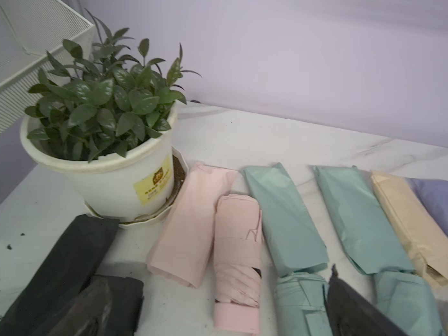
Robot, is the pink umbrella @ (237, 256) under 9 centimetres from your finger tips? no
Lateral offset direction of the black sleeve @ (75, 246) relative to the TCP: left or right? left
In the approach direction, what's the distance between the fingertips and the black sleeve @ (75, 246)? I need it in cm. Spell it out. thirteen centimetres
